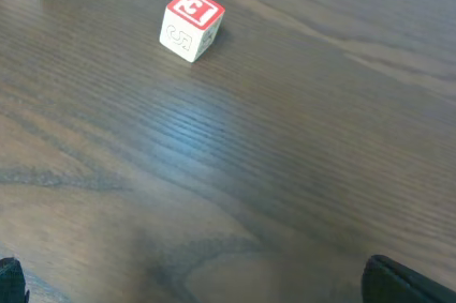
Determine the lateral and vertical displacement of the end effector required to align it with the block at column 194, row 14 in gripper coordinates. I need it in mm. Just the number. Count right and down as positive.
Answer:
[3, -63]
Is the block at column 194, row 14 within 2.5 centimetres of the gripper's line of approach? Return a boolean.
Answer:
false
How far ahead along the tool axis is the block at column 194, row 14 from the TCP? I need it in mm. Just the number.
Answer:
167
